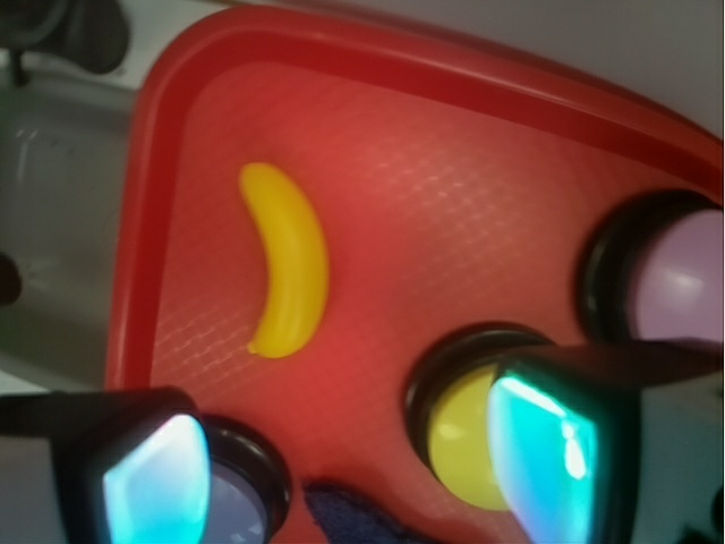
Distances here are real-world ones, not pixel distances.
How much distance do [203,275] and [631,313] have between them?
184mm

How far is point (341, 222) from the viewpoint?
16.9 cm

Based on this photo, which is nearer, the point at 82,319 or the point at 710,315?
the point at 710,315

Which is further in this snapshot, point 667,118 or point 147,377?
point 147,377

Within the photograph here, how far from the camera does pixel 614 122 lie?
0.465ft

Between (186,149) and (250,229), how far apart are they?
0.047 meters

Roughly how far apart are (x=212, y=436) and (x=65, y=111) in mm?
184

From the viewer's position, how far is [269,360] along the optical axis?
184 mm

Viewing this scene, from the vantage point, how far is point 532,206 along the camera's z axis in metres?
0.162

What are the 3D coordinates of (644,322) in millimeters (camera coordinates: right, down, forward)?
(114, 17, 135)

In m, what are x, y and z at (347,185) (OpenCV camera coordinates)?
(0.001, -0.041, 0.166)

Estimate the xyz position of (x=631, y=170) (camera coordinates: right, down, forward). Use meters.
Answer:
(0.127, -0.047, 0.156)

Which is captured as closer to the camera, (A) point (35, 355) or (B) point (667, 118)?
(B) point (667, 118)

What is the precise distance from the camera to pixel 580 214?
6.33 inches

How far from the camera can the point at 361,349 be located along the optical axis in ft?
0.589

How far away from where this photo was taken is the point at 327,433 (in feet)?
0.622

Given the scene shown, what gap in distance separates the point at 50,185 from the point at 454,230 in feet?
0.694

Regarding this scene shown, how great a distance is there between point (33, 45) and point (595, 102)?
0.235 meters

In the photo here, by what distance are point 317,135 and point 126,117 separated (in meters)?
0.099

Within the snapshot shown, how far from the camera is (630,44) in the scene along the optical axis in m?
0.142

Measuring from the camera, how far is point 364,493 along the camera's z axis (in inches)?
7.68
